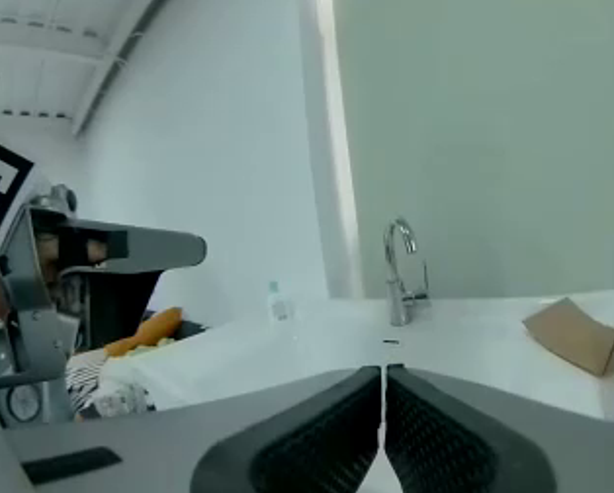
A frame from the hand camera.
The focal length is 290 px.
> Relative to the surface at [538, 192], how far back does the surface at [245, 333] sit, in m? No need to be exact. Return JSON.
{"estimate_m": 0.27}
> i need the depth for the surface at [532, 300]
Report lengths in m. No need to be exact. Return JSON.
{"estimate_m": 0.51}
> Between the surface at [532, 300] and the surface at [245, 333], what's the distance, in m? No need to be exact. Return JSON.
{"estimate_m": 0.76}
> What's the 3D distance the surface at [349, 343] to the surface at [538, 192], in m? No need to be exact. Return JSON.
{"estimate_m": 0.63}
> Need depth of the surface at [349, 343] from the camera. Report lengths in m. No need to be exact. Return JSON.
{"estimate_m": 0.69}
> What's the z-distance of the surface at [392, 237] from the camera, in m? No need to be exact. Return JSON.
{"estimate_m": 0.64}
